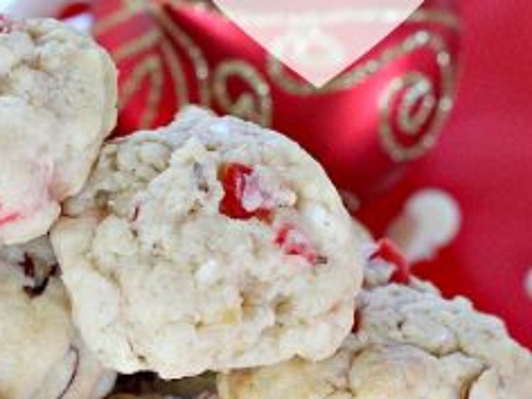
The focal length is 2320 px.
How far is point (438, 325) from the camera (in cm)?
41.1
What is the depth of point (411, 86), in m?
0.507
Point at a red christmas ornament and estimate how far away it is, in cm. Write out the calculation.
Location: (258, 82)
Edges: (95, 14), (442, 122)
Size in the image = sqrt((442 - 95)^2 + (122 - 14)^2) = 363 px
Actual size ≈ 8.0 cm
Distance from the camera = focal length * actual size / size in the image = 2320 * 8.0 / 363 = 51.1 cm
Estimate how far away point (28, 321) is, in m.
0.399
